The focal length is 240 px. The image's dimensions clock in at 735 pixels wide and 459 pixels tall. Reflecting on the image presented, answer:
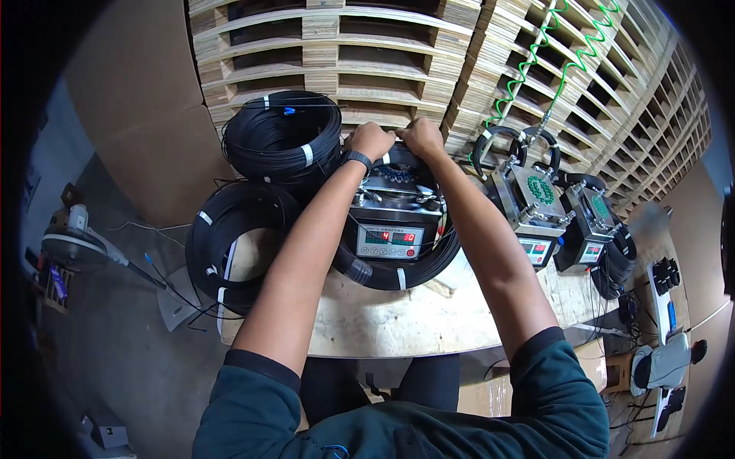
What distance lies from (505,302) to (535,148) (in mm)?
1123

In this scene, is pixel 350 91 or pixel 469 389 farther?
pixel 350 91

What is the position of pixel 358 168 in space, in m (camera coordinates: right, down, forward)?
(-0.036, -0.117, 0.366)

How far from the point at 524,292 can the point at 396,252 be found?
0.356 meters

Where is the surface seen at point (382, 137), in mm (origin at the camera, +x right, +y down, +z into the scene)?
(3, -199, 419)

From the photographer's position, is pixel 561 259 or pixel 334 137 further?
pixel 561 259

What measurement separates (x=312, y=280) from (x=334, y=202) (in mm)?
110

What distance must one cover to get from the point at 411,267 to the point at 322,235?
31.7 cm

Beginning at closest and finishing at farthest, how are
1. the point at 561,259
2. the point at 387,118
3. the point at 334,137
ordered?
the point at 334,137
the point at 561,259
the point at 387,118

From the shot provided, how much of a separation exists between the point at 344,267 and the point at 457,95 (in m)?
0.839

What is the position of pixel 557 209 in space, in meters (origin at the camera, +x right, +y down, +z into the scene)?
(0.519, -0.094, 0.544)

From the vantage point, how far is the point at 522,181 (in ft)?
1.863

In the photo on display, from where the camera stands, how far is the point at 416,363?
65.6cm

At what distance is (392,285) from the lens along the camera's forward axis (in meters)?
0.544

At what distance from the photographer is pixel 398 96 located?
80.9 cm

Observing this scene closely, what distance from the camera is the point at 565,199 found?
2.404ft

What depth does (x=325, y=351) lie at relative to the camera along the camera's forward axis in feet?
1.798

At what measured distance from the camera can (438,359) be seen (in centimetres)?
64.4

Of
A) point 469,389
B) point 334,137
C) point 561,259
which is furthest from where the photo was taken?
point 561,259

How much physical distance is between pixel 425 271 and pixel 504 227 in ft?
0.904

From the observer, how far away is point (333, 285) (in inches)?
25.19

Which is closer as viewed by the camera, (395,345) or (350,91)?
(395,345)

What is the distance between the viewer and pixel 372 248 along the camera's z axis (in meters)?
0.560
